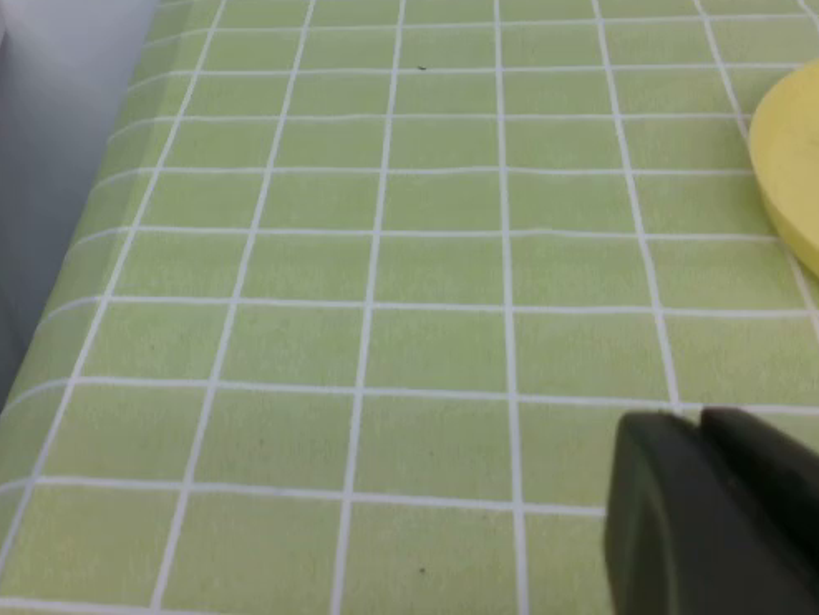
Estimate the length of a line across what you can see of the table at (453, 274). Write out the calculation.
Real size ≈ 28.4 cm
Endpoints: (58, 274), (804, 274)
Apparent size = 804 - 58 = 746 px
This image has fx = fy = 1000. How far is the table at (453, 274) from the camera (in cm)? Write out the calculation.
Distance from the camera = focal length × real size / apparent size = 1000 × 28.4 / 746 = 38.1 cm
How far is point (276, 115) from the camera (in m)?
0.476
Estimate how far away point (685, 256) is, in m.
0.375
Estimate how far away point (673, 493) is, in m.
0.090
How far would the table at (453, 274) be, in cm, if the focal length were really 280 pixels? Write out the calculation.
Distance from the camera = focal length × real size / apparent size = 280 × 28.4 / 746 = 10.7 cm
